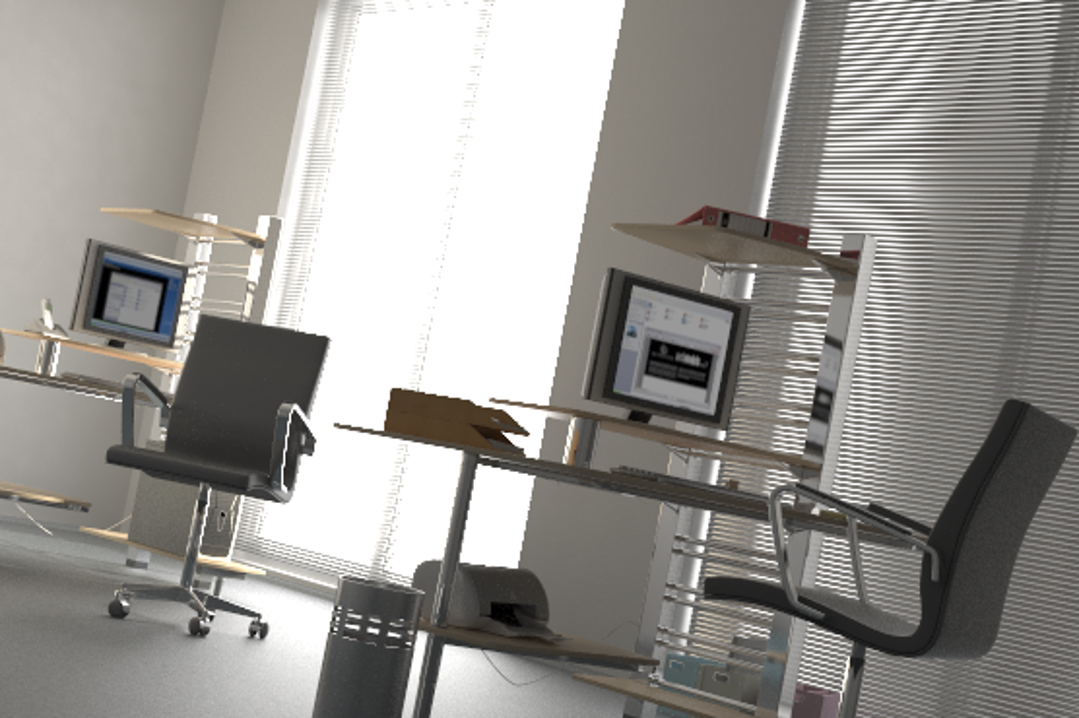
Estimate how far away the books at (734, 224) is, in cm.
504.7
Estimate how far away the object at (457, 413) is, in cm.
443.5
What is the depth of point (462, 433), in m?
4.403
